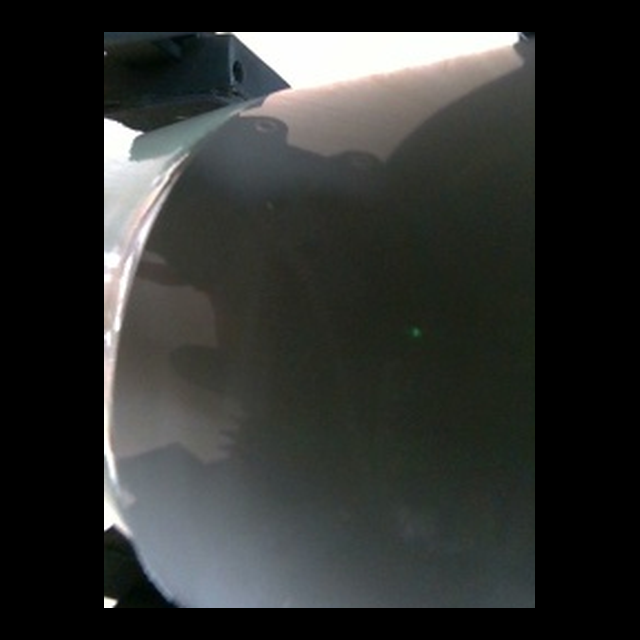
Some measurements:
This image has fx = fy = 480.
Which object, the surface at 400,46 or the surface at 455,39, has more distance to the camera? surface at 455,39
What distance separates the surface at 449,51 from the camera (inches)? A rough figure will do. 11
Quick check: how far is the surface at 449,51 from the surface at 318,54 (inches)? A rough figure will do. 5
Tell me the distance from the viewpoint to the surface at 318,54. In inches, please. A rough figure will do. 8
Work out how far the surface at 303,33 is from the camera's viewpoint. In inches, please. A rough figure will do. 8
